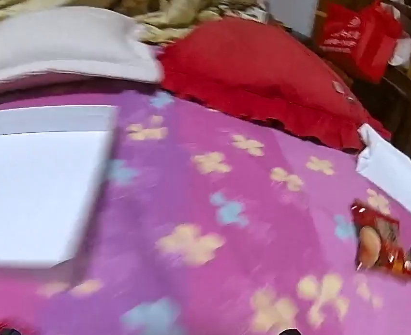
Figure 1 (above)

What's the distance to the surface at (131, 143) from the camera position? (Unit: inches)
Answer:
Roughly 12.4 inches.
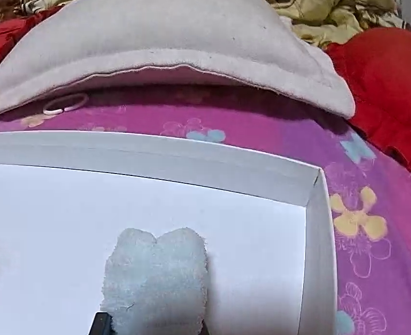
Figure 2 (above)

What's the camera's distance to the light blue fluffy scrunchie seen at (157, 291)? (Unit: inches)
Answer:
Roughly 4.0 inches.
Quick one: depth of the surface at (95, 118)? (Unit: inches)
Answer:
Roughly 10.9 inches.
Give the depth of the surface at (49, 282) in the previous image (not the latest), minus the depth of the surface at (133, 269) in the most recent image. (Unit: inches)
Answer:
2.4 inches.
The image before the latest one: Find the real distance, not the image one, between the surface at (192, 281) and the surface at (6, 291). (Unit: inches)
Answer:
Roughly 5.3 inches.
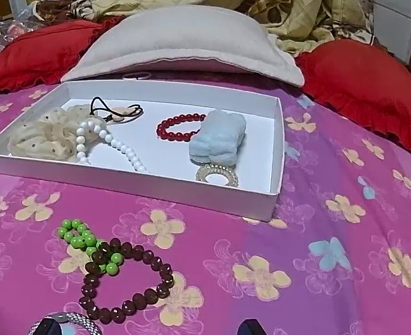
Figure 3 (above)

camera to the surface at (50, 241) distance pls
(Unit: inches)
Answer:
Roughly 9.0 inches.
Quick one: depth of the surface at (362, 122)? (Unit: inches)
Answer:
Roughly 17.6 inches.
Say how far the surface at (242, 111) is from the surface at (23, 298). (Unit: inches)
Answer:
Roughly 14.0 inches.
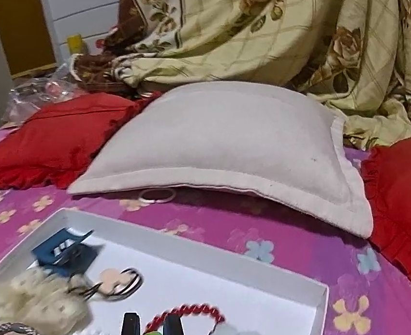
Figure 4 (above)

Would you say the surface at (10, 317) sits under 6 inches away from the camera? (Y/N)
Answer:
N.
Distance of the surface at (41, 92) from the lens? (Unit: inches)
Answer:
Roughly 35.3 inches.
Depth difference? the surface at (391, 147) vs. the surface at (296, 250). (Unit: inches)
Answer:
Roughly 5.6 inches.
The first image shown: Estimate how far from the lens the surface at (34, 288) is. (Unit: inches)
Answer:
Roughly 6.6 inches.
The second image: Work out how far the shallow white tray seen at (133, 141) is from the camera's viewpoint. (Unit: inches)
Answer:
Roughly 7.7 inches.
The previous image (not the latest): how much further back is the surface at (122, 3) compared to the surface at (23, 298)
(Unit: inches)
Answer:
Roughly 26.1 inches.
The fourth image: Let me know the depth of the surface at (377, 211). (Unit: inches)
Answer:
Roughly 13.9 inches.
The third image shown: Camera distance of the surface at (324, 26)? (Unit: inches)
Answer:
Roughly 37.8 inches.
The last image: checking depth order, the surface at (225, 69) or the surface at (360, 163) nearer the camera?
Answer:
The surface at (360, 163).
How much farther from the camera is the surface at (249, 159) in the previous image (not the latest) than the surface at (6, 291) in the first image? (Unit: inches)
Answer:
6.9 inches.
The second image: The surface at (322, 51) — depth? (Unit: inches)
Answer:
Roughly 11.5 inches.
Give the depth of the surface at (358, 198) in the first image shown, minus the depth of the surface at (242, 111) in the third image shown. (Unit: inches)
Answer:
-4.3 inches.
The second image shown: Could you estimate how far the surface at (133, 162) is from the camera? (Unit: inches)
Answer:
Roughly 8.0 inches.
